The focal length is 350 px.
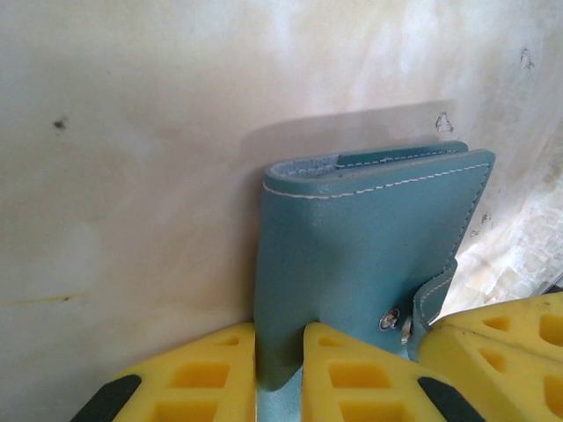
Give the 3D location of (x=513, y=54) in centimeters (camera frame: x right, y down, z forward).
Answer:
(8.4, -5.7, 12.1)

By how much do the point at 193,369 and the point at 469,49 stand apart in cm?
11.6

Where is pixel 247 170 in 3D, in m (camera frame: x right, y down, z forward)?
(-0.006, -0.009, 0.071)

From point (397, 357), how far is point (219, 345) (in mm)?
38

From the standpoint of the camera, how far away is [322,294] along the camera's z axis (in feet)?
0.274

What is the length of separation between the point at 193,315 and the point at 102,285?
0.075 ft

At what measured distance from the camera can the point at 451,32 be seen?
0.095 metres

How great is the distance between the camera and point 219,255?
0.075 m

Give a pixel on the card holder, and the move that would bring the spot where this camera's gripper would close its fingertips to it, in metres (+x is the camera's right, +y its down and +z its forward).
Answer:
(369,237), offset (0.022, -0.029, -0.011)

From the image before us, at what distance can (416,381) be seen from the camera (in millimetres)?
62

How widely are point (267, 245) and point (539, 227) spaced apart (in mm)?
251

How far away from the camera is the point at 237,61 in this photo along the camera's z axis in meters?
0.061

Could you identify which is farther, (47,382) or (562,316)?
(562,316)

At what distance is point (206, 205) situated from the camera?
2.70 inches

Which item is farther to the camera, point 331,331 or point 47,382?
point 331,331

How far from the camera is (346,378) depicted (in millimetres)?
72

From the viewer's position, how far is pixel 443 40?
9.4 cm
